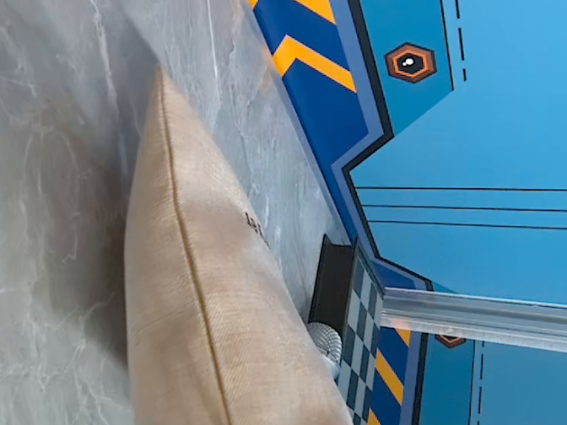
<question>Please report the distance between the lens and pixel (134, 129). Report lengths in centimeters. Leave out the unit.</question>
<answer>32.8</answer>
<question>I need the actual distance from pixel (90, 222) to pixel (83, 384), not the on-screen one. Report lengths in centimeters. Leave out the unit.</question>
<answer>8.1</answer>
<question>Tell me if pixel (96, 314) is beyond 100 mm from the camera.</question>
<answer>yes</answer>
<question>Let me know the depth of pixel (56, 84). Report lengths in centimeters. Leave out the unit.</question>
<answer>26.8</answer>
